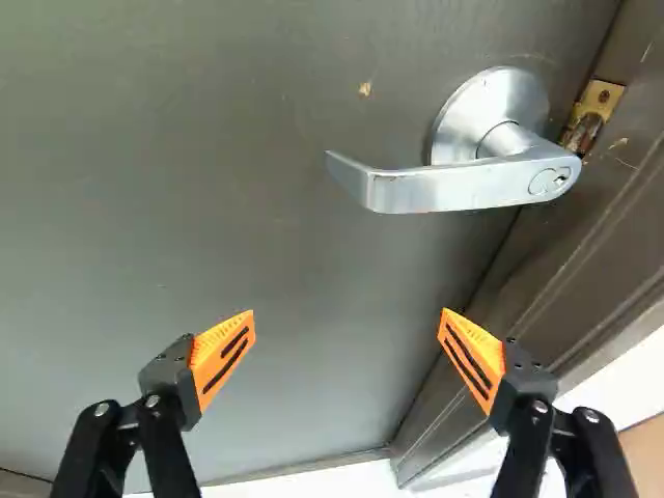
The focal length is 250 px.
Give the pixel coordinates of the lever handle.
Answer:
(446, 192)

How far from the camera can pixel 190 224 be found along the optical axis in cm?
16.8

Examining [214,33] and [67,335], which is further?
[67,335]

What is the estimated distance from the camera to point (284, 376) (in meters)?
0.32

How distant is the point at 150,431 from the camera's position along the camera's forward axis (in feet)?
0.30

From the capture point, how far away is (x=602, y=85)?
0.14 metres

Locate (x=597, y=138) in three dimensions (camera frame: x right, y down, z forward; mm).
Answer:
(169, -80, 159)

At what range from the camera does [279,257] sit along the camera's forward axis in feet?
0.65

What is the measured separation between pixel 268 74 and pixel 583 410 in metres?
0.21

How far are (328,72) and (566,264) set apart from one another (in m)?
0.22

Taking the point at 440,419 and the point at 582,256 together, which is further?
the point at 440,419

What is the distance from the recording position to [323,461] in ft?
2.18

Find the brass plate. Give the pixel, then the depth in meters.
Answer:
[602, 101], 0.149 meters

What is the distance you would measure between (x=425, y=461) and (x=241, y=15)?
2.300 feet

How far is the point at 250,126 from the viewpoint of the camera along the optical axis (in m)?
0.13

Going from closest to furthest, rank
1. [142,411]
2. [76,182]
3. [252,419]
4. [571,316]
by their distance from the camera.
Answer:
[142,411]
[76,182]
[571,316]
[252,419]

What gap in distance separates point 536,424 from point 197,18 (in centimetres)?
21.9

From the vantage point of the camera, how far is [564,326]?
205 mm

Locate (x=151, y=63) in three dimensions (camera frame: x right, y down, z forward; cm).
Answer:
(-8.8, -9.1, 11.3)
